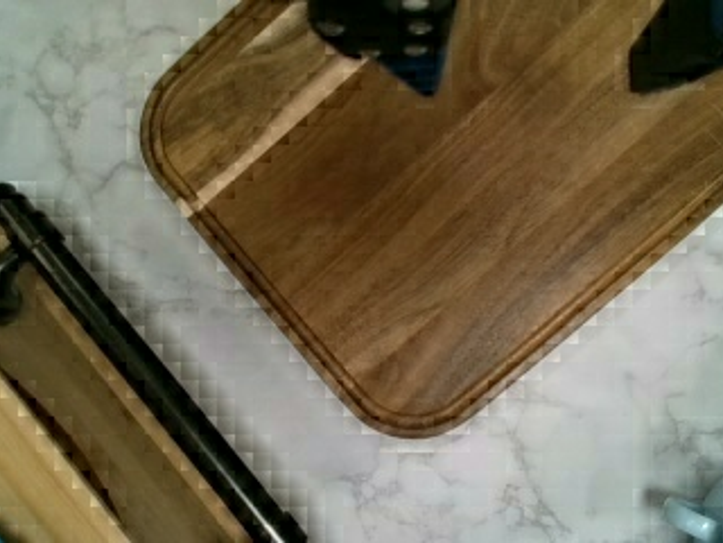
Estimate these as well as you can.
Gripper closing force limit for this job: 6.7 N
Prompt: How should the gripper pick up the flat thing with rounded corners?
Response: Grip it firmly by an edge and keep it level while lifting.

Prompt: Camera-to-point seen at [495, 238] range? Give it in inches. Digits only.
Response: 18

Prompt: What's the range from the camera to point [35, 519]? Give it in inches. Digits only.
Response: 14

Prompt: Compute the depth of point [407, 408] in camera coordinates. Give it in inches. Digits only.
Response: 18

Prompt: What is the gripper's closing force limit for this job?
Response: The closing force limit is 6.7 N.

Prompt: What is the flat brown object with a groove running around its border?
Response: It looks like a wooden cutting board.

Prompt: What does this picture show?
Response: A brown wooden board lies on a white marble-patterned surface, with dark gripper parts at the top, a black-edged wooden object at the lower left and part of a light blue item at the lower right.

